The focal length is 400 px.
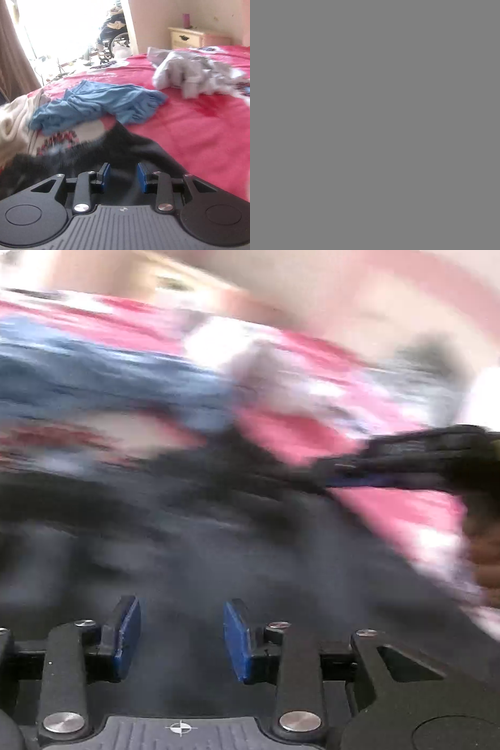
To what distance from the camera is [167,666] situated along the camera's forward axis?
6.71 inches

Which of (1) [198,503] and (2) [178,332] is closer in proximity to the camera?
(1) [198,503]

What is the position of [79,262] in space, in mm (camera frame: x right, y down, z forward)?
(-639, -967, 1290)

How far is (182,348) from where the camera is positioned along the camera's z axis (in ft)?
2.04

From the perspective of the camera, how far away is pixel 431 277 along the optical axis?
1.16 metres

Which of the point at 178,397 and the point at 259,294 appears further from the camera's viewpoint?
the point at 259,294

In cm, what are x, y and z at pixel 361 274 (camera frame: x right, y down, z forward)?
(44.6, -82.9, 127.8)

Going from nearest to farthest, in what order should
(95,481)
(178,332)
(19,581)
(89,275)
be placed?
(19,581)
(95,481)
(178,332)
(89,275)

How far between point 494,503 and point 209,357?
44.1 cm

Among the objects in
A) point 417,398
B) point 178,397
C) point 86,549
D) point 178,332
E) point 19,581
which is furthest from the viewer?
point 417,398

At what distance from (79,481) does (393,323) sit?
4.419ft

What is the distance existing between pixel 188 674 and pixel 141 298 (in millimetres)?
1568

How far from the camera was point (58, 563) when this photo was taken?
182 mm

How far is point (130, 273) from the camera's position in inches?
56.62

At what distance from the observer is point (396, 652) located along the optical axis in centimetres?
8.8

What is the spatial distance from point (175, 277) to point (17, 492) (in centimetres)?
139.8

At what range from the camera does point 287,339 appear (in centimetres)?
113.4

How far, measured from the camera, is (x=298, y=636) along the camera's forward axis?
9.7 cm

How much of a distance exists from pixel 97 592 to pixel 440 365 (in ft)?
4.08

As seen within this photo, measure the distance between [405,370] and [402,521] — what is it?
2.506ft

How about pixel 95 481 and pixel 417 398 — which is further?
pixel 417 398

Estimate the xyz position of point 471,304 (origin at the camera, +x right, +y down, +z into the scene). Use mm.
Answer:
(789, -661, 1101)

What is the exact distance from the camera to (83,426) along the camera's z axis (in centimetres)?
32.2
